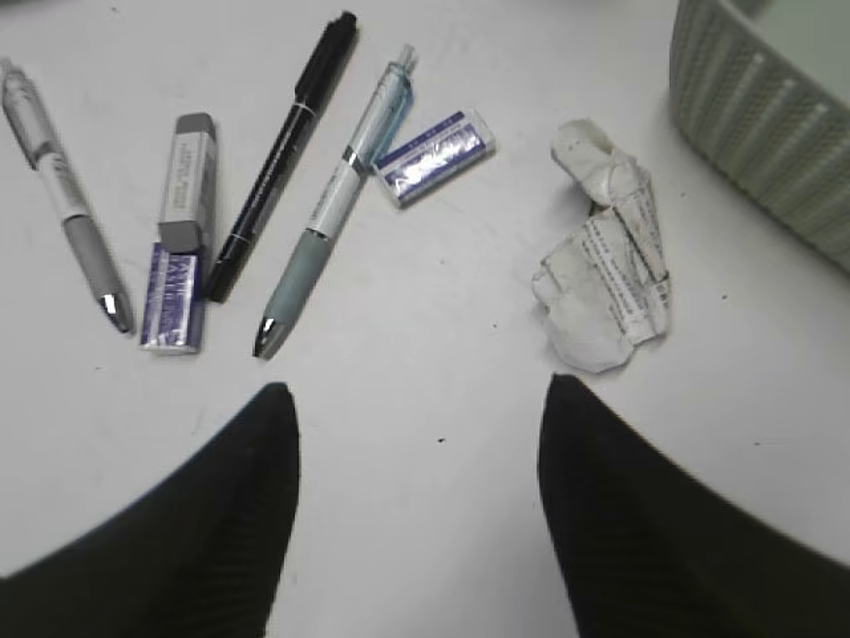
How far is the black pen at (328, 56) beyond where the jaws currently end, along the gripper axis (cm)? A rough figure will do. 20 centimetres
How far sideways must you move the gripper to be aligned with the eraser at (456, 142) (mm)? right: 17 millimetres
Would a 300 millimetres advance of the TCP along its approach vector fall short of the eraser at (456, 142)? nope
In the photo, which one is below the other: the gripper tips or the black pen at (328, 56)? the gripper tips
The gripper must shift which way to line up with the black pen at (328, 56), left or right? left
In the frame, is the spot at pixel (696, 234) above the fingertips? yep
